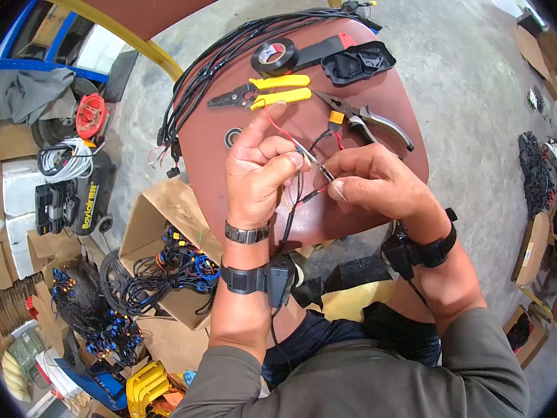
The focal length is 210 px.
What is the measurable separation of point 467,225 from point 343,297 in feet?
2.272

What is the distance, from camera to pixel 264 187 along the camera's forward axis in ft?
0.723

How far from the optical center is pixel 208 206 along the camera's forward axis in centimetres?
34.2

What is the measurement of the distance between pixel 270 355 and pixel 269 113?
440 mm

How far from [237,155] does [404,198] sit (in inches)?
7.05

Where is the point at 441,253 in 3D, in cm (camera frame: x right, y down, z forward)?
(20.7, 5.5, 20.8)

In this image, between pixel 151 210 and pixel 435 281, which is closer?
pixel 435 281

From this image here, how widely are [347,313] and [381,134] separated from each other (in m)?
0.450

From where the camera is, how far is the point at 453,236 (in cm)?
20.4

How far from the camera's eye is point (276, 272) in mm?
262

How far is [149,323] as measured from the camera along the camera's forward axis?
0.954 meters

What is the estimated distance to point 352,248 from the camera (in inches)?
30.36

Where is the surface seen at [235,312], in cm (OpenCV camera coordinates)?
(-6.3, 15.0, 28.2)

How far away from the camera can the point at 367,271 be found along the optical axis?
66.3 centimetres

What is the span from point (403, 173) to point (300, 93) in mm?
183

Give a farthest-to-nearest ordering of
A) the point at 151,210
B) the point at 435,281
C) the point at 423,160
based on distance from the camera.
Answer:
the point at 151,210 > the point at 423,160 > the point at 435,281

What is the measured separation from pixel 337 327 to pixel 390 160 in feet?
1.404

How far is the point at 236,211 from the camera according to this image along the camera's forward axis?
237 mm

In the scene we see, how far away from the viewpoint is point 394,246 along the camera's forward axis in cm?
25.4

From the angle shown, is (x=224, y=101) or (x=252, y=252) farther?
(x=224, y=101)

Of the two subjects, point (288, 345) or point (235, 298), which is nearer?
point (235, 298)

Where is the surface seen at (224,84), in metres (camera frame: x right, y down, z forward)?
(-0.089, -0.206, 0.303)

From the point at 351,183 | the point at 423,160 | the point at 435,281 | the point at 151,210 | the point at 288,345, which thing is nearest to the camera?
the point at 351,183
